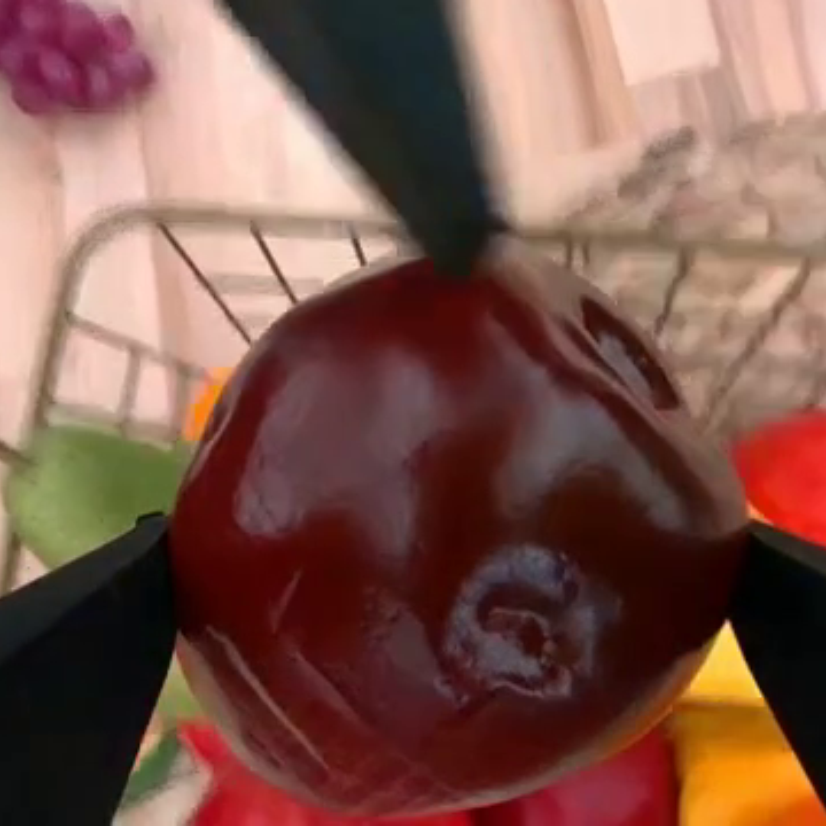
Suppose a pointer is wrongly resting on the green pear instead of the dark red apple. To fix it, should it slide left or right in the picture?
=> Right.
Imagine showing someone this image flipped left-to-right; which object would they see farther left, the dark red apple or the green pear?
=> The dark red apple.
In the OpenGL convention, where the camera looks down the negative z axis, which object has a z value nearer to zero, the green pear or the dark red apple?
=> The dark red apple.
